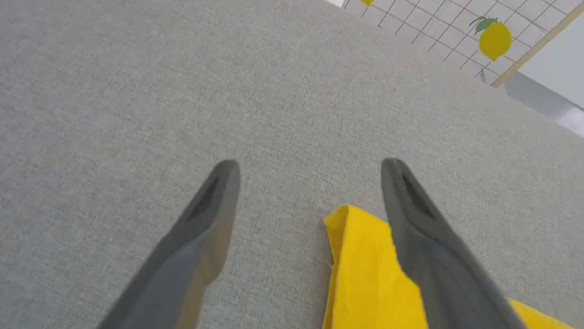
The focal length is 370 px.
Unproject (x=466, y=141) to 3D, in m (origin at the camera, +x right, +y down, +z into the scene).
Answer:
(0.165, -0.022, 0.338)

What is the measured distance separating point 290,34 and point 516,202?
0.253 m

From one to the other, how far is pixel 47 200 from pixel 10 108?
0.226 ft

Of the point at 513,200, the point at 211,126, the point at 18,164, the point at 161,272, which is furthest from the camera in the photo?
the point at 513,200

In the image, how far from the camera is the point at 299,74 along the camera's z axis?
0.306 m

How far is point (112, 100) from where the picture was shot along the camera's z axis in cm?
23.8

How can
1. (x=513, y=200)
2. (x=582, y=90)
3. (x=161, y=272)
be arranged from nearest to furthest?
1. (x=161, y=272)
2. (x=513, y=200)
3. (x=582, y=90)

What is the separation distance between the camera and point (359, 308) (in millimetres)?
204

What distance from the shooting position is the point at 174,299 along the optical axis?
0.070 m

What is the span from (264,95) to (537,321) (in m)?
0.252

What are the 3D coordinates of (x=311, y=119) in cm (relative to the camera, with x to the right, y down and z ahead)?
(1.5, -3.6, 28.3)

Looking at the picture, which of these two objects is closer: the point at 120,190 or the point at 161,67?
the point at 120,190

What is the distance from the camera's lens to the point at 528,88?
1137mm

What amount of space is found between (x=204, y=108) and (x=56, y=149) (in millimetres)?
94

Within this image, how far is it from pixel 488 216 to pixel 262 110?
20.1cm

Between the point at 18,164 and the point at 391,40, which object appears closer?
the point at 18,164

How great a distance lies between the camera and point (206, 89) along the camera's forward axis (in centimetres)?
26.6

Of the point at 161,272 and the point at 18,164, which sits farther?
the point at 18,164

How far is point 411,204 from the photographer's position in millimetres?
86

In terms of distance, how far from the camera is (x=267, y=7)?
1.140 ft

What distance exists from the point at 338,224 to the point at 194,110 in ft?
0.412

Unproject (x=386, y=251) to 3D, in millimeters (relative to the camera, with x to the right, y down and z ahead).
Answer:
(58, 53, 224)

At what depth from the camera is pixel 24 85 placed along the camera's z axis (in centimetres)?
22.7
